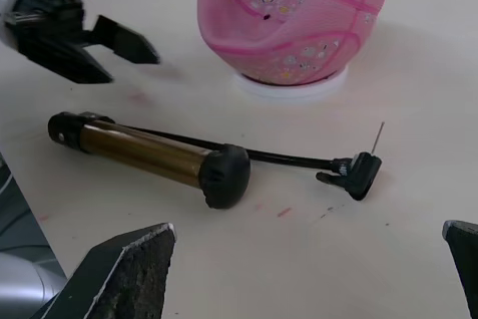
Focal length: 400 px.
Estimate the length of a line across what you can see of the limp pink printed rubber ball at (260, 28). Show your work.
Physical span ≈ 15.0 cm
Opposite edges: (199, 28), (372, 28)
Apparent span = 372 - 199 = 173 px
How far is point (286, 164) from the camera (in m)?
0.310
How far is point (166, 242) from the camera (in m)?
0.095
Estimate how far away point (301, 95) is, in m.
0.370
